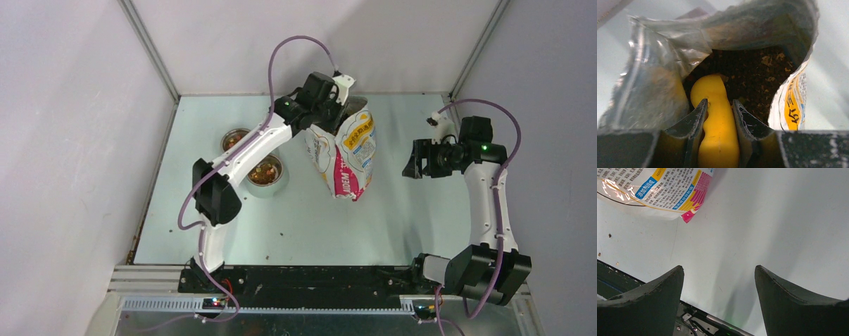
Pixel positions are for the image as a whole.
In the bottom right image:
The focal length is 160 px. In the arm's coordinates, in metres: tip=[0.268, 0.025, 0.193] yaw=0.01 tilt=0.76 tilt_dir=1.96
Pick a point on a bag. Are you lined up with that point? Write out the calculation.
Bag: pixel (648, 187)
Spot straight below the gripper: (749, 242)
Gap right in the picture: about -0.096 m
Gap up in the picture: about 0.085 m
Picture right, in the arm's axes = (cos(yaw), sin(yaw)) = (cos(0.01), sin(0.01)) = (1.000, 0.010)
Picture up, in the arm's axes = (-sin(yaw), cos(yaw)) = (-0.010, 1.000)
Move = gap right * picture right + gap up * picture up = -0.096 * (1.000, 0.010) + 0.085 * (-0.010, 1.000) = (-0.097, 0.084) m
Target = tip + move = (0.268, 0.025) + (-0.097, 0.084) = (0.171, 0.109) m
Length of the move = sqrt((-0.097)^2 + 0.084^2) = 0.128 m
Lined up (within 0.02 m)? 0.128 >= 0.02, so no
